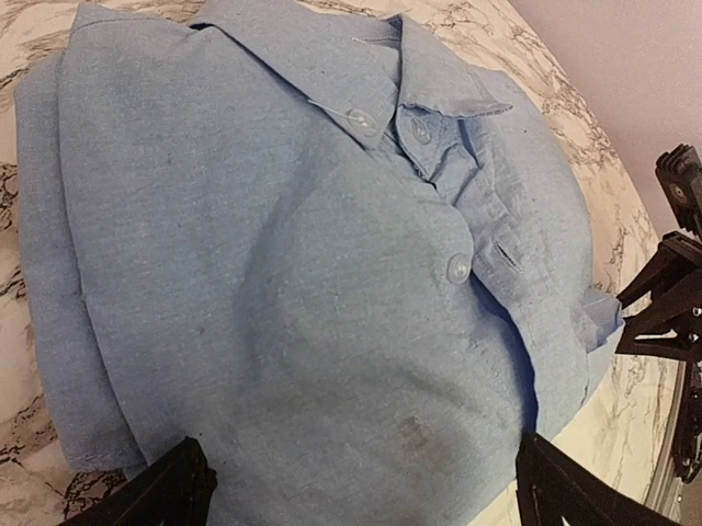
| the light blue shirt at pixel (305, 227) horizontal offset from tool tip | 17 millimetres to the left |
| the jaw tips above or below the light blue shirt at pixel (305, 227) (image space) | below |
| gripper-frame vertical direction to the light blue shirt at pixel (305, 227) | up |
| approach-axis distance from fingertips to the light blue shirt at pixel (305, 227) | 47 millimetres |
